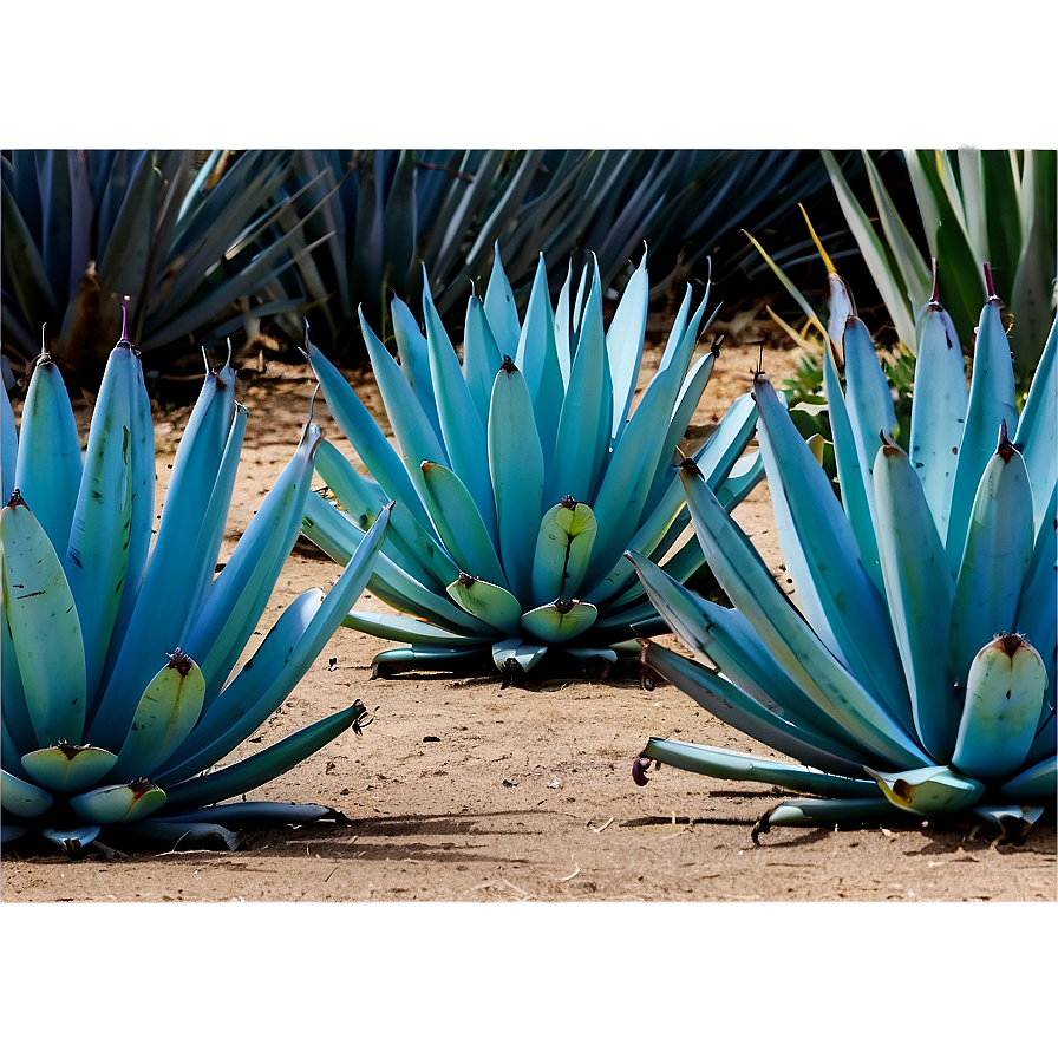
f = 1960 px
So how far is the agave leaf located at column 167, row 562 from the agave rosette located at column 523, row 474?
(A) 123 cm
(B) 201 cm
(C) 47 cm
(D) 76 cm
D

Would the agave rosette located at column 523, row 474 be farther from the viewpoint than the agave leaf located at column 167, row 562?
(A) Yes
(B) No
A

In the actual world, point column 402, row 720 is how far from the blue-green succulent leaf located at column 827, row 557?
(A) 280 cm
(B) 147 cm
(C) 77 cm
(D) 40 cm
C

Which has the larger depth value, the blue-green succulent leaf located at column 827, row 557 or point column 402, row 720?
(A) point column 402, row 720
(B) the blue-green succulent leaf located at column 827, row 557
A

